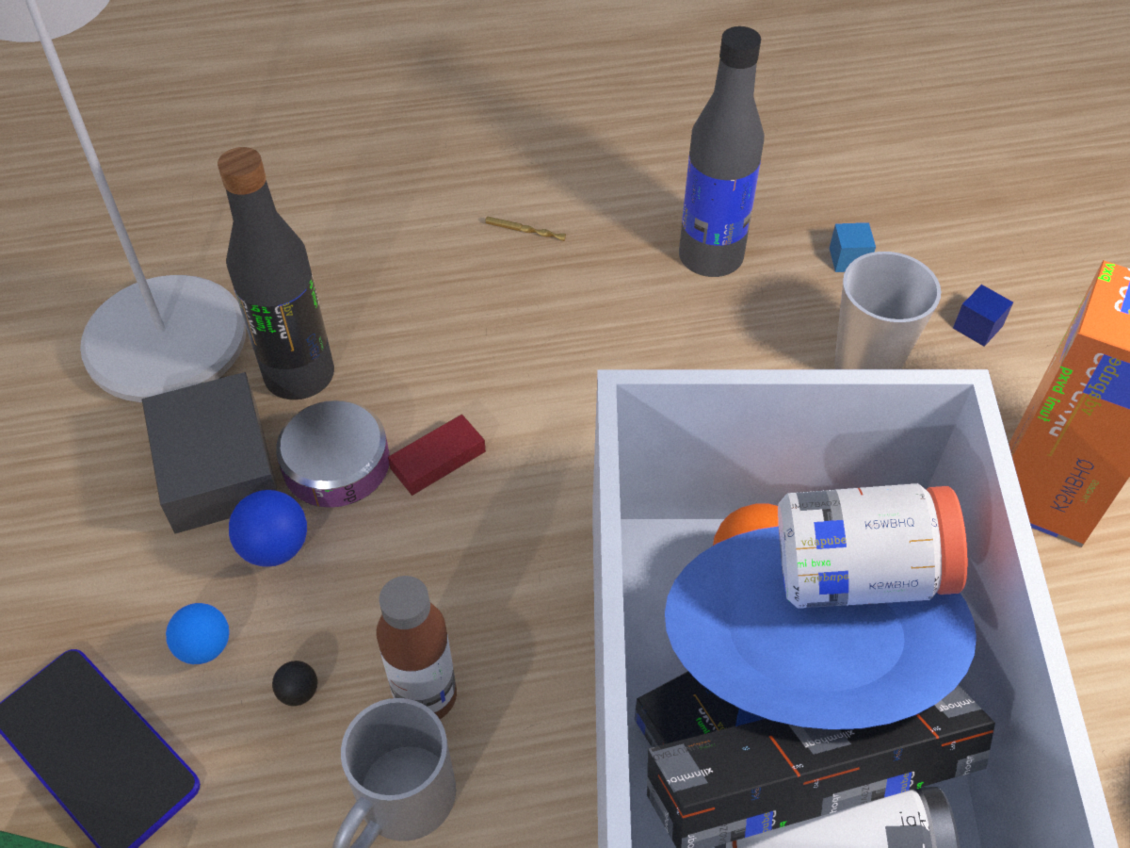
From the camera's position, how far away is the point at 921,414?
0.813 metres

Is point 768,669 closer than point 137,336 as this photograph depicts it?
Yes

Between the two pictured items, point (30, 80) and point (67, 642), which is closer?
point (67, 642)

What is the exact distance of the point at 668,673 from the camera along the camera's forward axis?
844mm

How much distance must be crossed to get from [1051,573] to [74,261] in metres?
0.875

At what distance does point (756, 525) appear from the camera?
0.829 meters

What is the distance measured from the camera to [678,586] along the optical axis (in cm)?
77.5

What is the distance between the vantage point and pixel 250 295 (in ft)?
2.933

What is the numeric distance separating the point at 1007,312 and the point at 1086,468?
0.708 feet

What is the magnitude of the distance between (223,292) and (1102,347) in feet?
2.305

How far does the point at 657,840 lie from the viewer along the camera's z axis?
77.4 centimetres

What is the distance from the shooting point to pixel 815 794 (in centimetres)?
65.9

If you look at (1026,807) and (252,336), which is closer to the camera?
(1026,807)

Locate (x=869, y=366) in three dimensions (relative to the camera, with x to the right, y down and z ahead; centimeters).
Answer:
(24.7, -4.7, 96.8)

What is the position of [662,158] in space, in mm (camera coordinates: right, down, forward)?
(96, -261, 1173)

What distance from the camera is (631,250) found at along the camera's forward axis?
3.602 feet

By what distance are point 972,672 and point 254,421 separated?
1.818ft
